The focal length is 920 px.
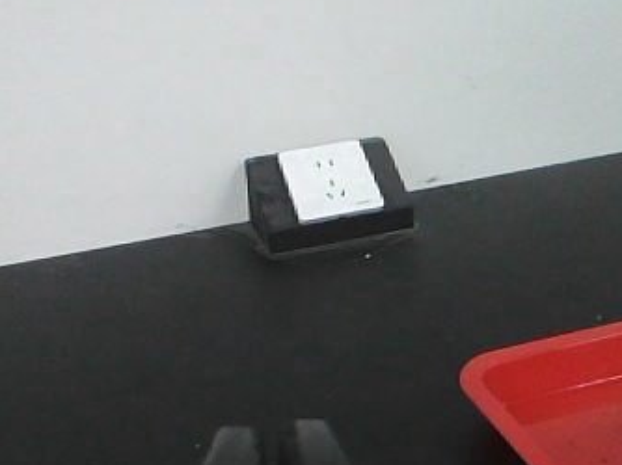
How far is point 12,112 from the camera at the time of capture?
0.84 metres

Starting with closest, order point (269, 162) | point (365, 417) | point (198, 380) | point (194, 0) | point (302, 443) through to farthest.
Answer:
point (302, 443) → point (365, 417) → point (198, 380) → point (194, 0) → point (269, 162)

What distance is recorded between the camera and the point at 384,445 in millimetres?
592

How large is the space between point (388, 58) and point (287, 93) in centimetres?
10.8

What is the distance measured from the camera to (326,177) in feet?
2.96

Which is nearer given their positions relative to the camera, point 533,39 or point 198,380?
point 198,380

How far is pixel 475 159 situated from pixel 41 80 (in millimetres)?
460

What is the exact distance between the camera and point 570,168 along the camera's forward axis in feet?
3.34

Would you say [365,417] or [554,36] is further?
[554,36]

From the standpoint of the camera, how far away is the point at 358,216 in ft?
2.89

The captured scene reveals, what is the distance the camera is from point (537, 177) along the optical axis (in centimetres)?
100.1

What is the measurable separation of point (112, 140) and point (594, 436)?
1.713 ft

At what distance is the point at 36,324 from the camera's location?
78.1 centimetres

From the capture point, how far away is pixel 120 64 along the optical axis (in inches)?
33.71

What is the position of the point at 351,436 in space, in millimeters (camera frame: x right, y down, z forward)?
(26, 135, 606)

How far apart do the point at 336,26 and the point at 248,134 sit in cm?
13.5

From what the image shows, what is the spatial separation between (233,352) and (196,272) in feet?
0.51

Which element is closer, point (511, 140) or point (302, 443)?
point (302, 443)

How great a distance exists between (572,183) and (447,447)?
478 millimetres

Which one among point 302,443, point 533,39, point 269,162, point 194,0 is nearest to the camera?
point 302,443

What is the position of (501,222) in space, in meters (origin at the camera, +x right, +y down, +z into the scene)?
(0.186, -0.010, 0.905)

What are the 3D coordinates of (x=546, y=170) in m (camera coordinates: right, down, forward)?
(0.258, -0.068, 1.023)

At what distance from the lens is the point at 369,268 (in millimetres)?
832
